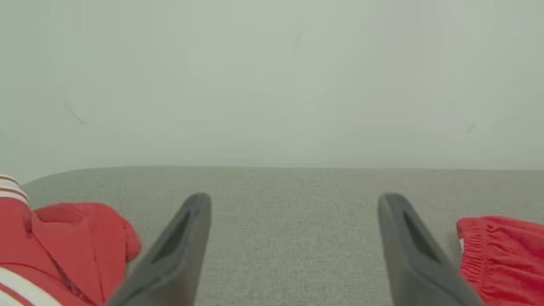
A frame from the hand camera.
<question>What is the distance between the camera and the surface at (292, 93)?</question>
<answer>Approximately 57.7cm.</answer>
<question>What's the distance from my viewpoint to the surface at (469, 81)?</question>
<answer>It's about 57.2cm away.</answer>
<question>Figure out whether the surface at (133, 214) or the surface at (51, 100) is nearer the camera.</question>
<answer>The surface at (133, 214) is closer to the camera.</answer>
